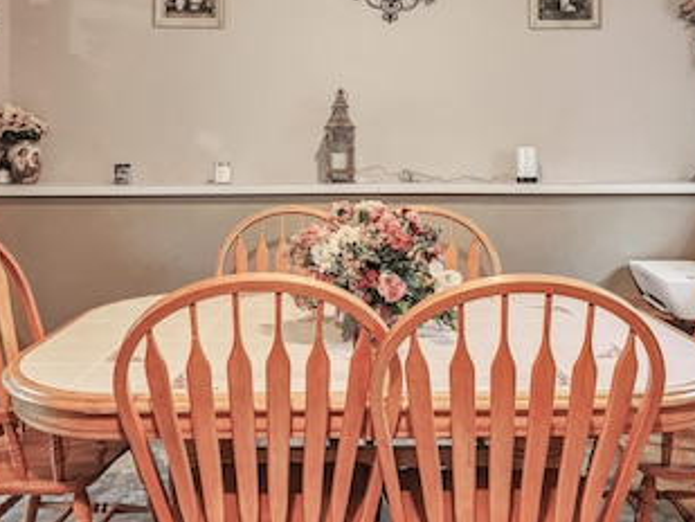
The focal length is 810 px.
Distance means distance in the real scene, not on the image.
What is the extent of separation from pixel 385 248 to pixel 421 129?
1.96 m

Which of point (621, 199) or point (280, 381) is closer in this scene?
point (280, 381)

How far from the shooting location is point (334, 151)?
3.68 metres

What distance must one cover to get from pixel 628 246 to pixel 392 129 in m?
1.21

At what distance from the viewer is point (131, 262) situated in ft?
12.2

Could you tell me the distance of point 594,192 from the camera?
11.8ft

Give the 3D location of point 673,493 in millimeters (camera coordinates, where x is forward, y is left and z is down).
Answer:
(2031, -820, 584)

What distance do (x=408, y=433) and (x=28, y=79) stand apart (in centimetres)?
300

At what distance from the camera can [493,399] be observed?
4.65 ft

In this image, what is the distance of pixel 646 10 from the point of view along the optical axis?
3.69 m

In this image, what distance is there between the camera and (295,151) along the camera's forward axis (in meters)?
3.81

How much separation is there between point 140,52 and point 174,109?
0.30m

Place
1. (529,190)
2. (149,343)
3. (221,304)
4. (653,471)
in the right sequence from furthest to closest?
(529,190) > (221,304) > (653,471) > (149,343)

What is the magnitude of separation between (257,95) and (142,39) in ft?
1.95

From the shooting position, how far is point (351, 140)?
3.69 m

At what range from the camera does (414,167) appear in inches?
150

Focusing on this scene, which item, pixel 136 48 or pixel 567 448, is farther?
pixel 136 48

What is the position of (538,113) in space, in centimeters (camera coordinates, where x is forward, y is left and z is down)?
(376, -90, -69)

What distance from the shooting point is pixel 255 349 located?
1933 millimetres

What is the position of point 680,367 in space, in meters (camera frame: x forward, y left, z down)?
(1.73, -0.72, 0.23)

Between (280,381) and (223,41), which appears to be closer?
(280,381)

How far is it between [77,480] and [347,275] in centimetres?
79

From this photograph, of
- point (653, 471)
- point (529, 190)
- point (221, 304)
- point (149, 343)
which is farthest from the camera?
point (529, 190)
